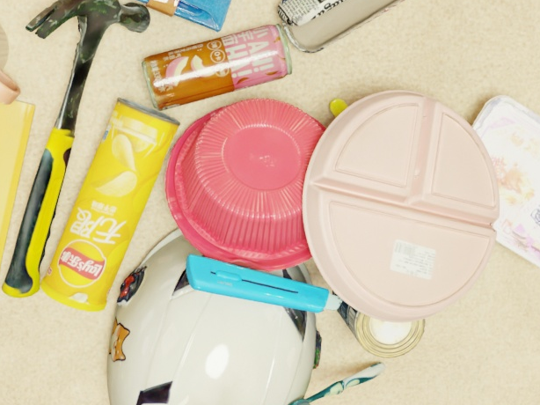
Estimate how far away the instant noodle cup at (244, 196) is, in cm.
79.9
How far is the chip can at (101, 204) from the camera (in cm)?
83.1
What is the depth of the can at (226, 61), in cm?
82.9
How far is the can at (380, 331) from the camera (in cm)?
85.9
